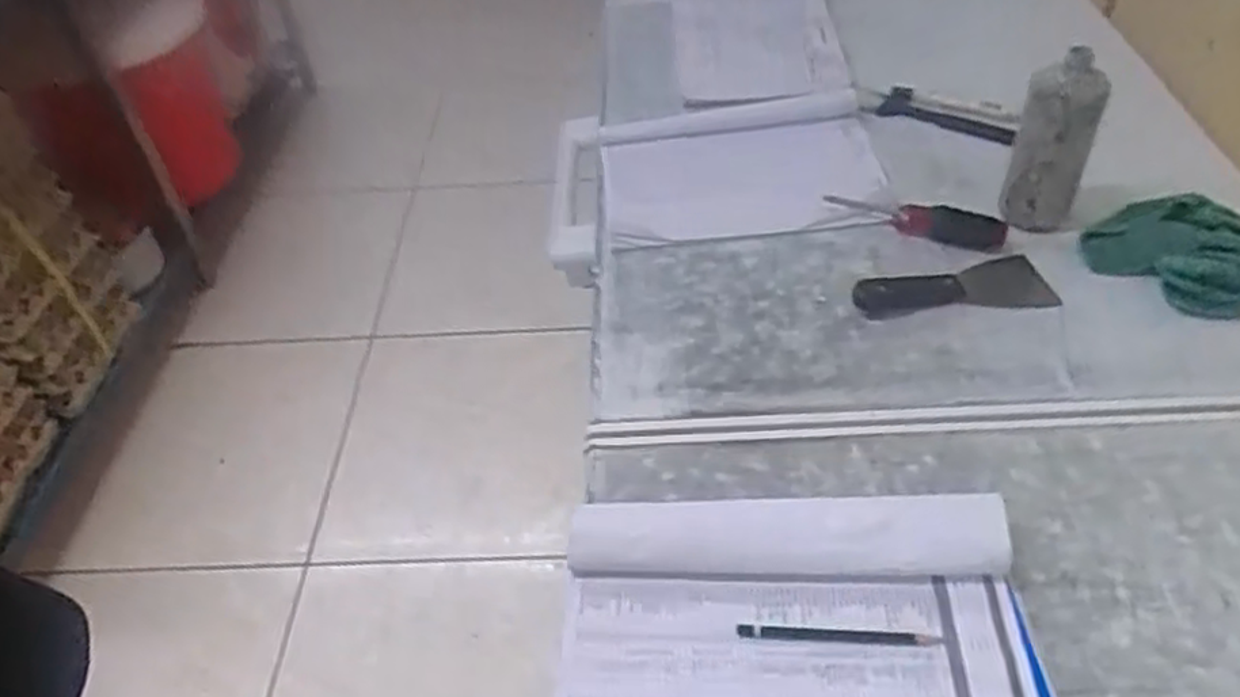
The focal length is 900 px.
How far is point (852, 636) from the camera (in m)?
0.589
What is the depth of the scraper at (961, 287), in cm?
82.8
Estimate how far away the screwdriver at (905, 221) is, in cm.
89.8
